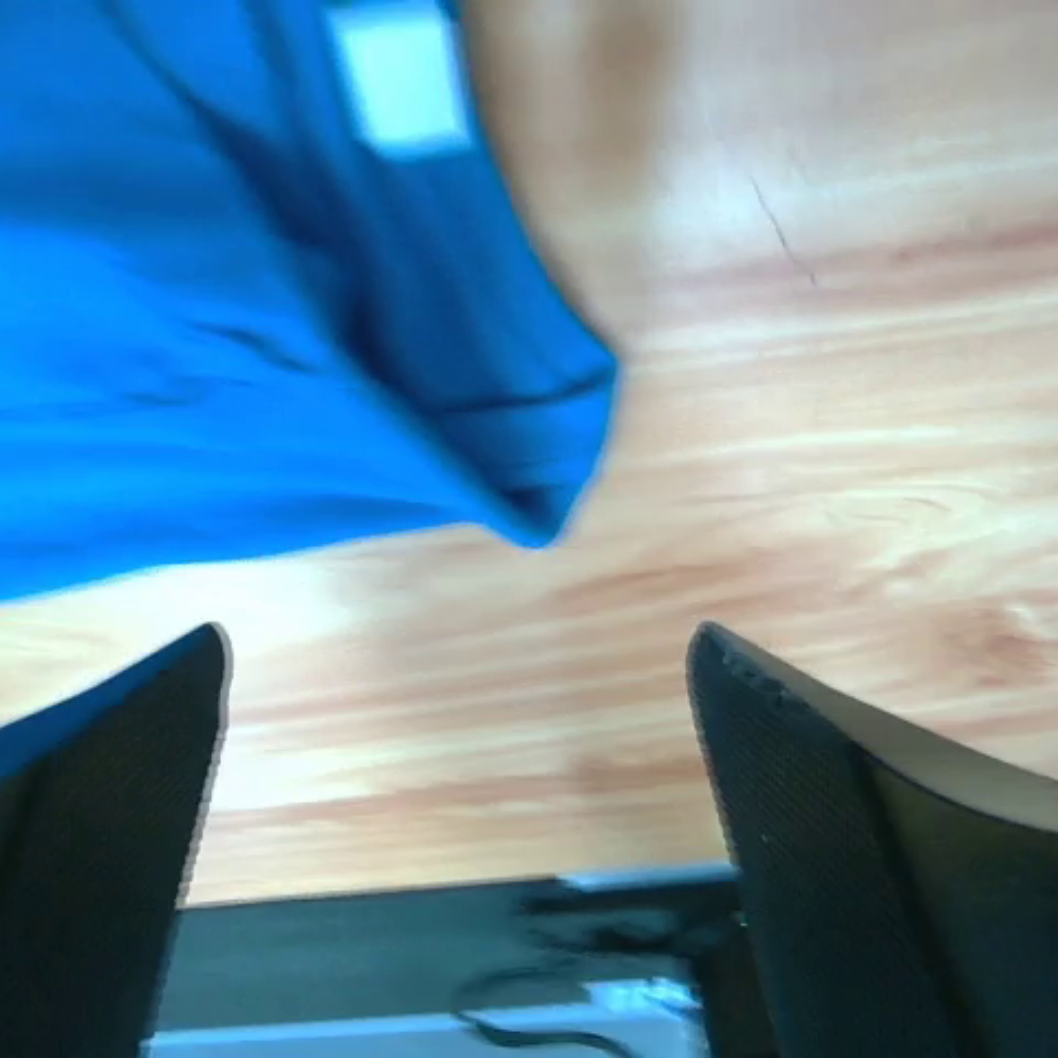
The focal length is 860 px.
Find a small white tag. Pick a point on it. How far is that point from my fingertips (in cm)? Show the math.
Where the fingertips would meet: at (460, 642), depth ≈ 14.9 cm
Small white tag: at (400, 60), depth ≈ 17.0 cm
Ahead = object depth - fingertip depth = 17.0 - 14.9 = 2.1 cm
Right of the fingertips ≈ -1.2 cm
Down from the fingertips ≈ -11.4 cm
Distance = √(ahead² + right² + down²) = √(2.1² + (-1.2)² + (-11.4)²) = 11.7 cm
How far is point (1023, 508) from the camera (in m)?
0.242
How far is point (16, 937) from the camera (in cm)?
7.8
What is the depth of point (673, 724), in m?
0.305
